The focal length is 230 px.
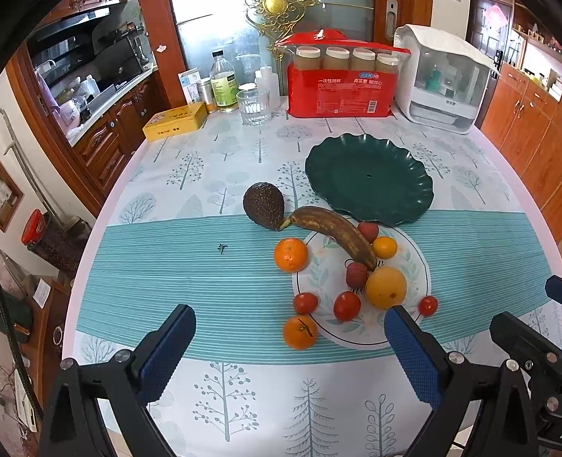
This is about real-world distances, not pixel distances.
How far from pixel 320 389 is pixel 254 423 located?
3.54 inches

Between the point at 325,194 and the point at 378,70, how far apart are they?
38.4cm

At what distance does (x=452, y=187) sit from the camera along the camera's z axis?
1.282ft

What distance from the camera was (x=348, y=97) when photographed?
50.2 cm

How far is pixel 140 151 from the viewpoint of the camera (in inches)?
22.39

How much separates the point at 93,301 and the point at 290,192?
417 mm

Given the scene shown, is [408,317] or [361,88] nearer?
[408,317]

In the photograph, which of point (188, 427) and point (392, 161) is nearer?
point (188, 427)

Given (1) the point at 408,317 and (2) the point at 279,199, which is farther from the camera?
(2) the point at 279,199

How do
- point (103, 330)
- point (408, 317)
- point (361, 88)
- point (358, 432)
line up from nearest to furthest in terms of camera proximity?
point (408, 317), point (358, 432), point (103, 330), point (361, 88)

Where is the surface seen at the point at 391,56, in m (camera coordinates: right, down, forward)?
(0.271, -0.439, 0.413)

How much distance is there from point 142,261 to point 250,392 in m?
0.271

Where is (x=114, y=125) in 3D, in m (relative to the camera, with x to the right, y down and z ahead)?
(-1.169, -0.741, 1.201)

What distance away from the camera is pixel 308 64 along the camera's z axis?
16.67 inches

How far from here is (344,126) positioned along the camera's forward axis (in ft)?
1.745

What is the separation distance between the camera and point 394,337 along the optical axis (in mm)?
94

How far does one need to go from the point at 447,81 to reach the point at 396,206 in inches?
17.83

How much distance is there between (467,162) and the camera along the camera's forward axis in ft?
1.445

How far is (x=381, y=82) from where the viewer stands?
1.497 feet

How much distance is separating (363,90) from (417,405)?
64.1cm

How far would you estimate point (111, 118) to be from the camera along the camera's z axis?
1148mm

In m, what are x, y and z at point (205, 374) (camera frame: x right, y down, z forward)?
(-0.096, 0.182, 0.238)

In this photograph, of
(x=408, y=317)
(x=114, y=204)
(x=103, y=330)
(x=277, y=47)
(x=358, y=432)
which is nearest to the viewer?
(x=408, y=317)
